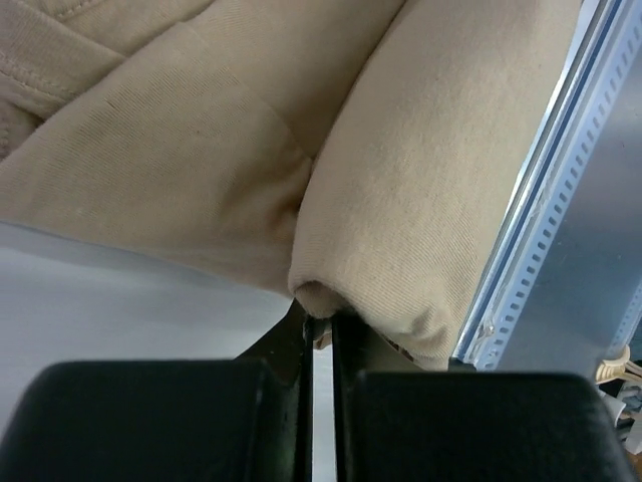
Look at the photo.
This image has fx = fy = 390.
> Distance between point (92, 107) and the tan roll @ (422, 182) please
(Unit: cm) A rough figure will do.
10 cm
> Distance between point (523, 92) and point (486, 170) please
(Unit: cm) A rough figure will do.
4 cm
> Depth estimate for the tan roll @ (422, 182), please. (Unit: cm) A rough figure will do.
12 cm
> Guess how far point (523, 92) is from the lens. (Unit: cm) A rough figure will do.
14 cm
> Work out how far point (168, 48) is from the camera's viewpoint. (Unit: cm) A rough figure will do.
12 cm
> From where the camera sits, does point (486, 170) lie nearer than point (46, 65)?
No
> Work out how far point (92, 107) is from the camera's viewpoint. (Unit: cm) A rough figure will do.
12 cm
